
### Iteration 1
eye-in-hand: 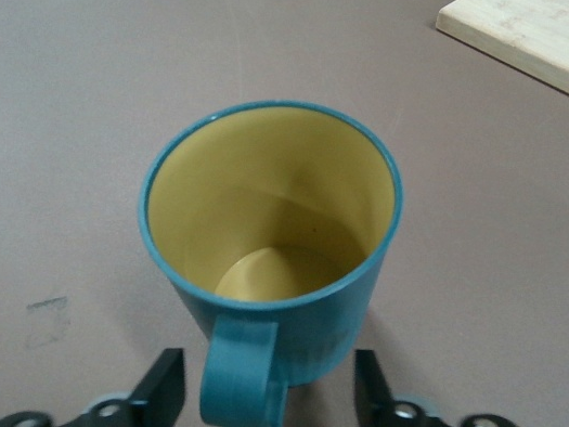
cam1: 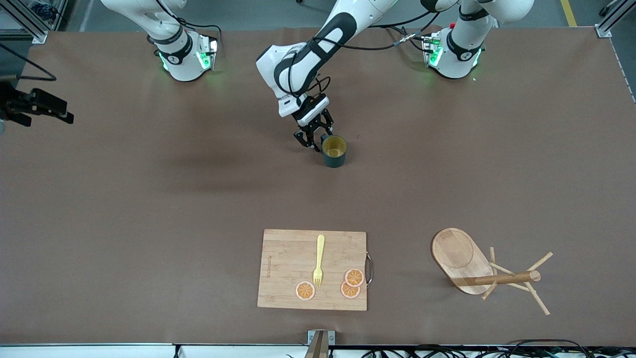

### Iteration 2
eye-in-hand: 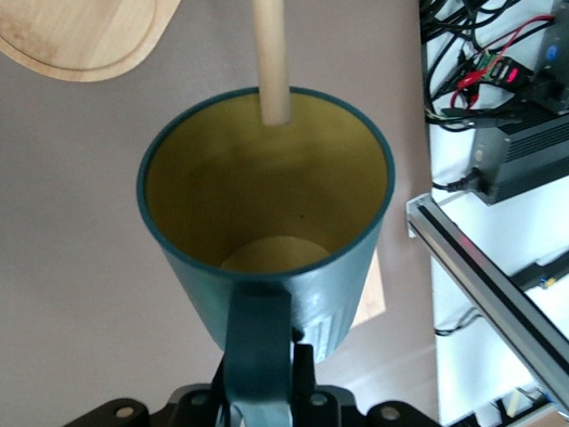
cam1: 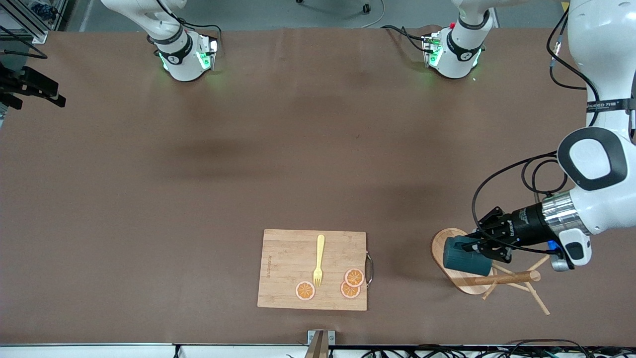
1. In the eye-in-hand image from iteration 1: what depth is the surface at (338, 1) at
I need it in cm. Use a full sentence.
The depth at the surface at (338, 1) is 39.1 centimetres.
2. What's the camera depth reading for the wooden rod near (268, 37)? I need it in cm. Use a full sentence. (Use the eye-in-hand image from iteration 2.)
Along the camera's viewing axis, the wooden rod near (268, 37) is 13.2 centimetres out.
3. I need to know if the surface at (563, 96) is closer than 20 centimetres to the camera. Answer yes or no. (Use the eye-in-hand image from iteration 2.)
No
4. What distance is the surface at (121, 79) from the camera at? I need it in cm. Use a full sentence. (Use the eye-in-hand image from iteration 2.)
The z-distance from the camera to the surface at (121, 79) is 35.8 centimetres.
